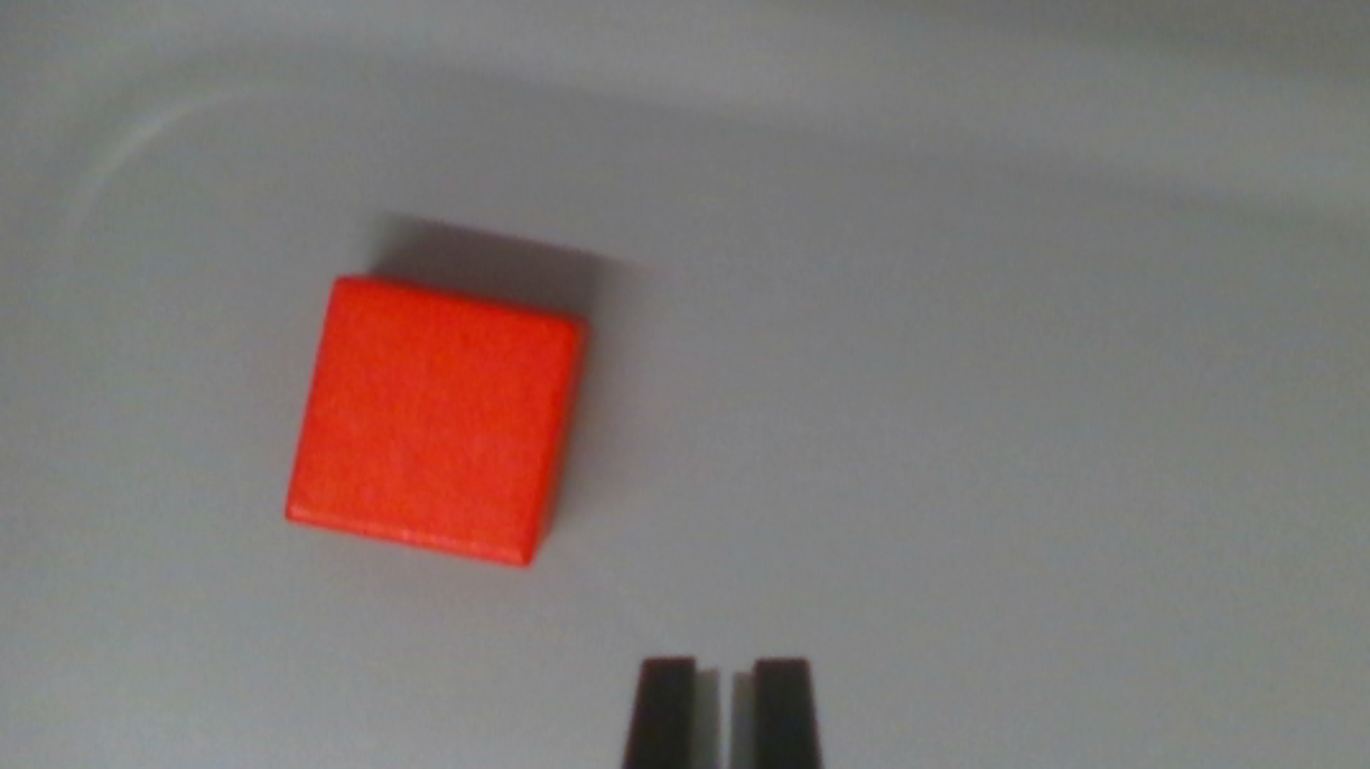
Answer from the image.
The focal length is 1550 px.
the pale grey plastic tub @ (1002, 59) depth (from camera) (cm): 29.2
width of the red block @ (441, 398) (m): 0.045
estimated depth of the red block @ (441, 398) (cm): 27.4
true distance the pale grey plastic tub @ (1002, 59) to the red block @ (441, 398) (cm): 12.0
